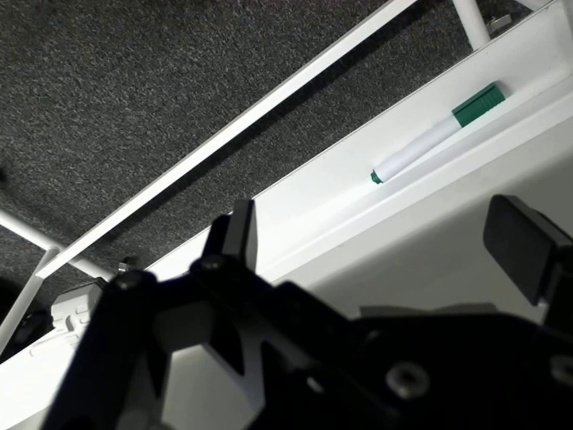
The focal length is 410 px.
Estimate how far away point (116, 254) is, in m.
1.376
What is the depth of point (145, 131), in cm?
109.6
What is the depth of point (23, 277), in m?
1.423
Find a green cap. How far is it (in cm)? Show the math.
Position in the image: (478, 105)
Endpoints: (457, 119), (499, 90)
Size in pixels = √((499 − 457)² + (119 − 90)²) = 51 px
Physical size ≈ 4.3 cm
Distance = focal length × physical size ÷ size in pixels = 410 × 4.3 ÷ 51 = 34.6 cm
